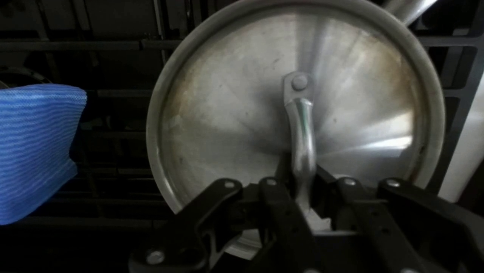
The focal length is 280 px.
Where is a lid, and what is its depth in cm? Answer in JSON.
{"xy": [219, 135], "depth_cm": 18.7}
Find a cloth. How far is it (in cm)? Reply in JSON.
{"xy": [41, 107], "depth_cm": 25.4}
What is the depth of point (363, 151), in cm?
18.0
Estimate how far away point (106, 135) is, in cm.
33.9
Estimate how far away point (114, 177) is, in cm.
37.1
